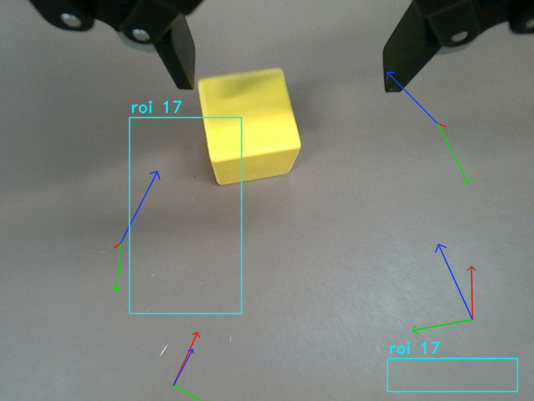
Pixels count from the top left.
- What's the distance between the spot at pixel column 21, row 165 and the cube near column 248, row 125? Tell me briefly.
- Just about 155 mm.
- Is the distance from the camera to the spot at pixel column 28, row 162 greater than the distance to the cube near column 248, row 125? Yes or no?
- yes
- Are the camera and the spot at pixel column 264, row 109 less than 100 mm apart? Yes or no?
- no
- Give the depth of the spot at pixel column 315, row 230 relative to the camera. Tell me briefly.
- Around 212 mm.
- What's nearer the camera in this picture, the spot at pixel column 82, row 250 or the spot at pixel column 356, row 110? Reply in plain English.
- The spot at pixel column 82, row 250, by the look of it.
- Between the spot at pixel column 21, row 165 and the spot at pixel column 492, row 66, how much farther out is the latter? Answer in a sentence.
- The spot at pixel column 492, row 66 is 42 mm farther back.
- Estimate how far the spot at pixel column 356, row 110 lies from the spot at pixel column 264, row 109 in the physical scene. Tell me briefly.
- Straight line: 90 mm.
